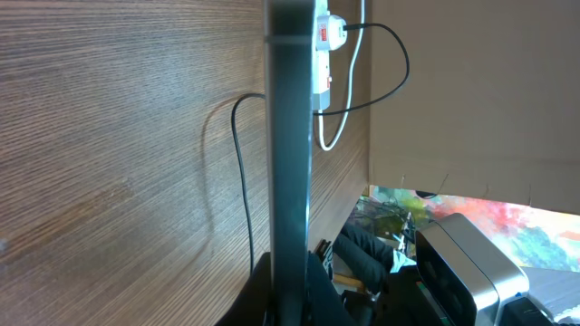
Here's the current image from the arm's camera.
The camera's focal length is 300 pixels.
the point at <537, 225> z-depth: 212.0 cm
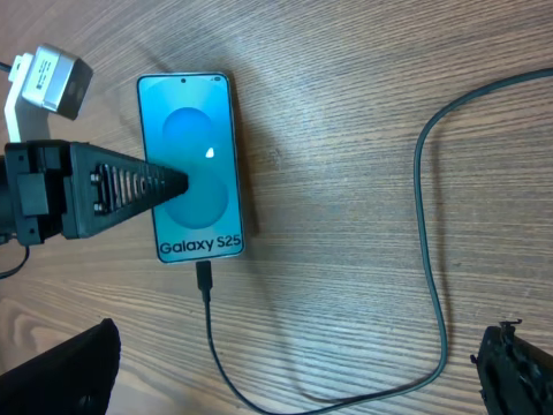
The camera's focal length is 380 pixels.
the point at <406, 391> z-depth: 26.6 cm
